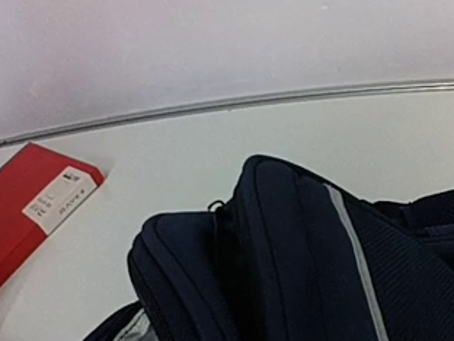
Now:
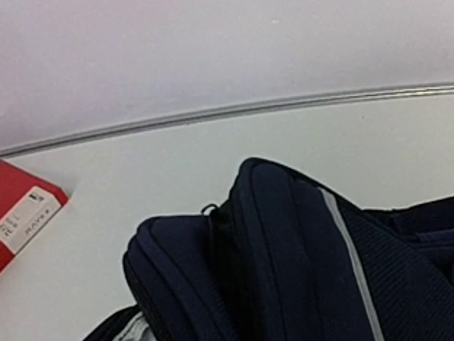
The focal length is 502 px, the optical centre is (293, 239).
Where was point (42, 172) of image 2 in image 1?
[76, 153]
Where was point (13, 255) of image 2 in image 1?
[47, 235]
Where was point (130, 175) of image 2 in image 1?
[167, 158]
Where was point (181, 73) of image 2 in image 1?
[221, 58]
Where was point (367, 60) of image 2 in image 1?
[412, 50]
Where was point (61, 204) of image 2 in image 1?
[97, 184]
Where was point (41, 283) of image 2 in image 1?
[72, 263]
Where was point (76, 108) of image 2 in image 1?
[112, 91]
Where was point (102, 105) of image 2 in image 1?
[139, 89]
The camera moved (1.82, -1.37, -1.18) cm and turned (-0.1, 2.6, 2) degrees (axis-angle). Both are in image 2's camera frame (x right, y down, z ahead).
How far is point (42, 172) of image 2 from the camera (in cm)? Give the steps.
In image 1: (76, 153)
Lens distortion: too large to triangulate
Estimated depth ≈ 61.6 cm
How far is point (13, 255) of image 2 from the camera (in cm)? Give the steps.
In image 1: (47, 235)
Lens distortion: too large to triangulate
Estimated depth ≈ 51.3 cm
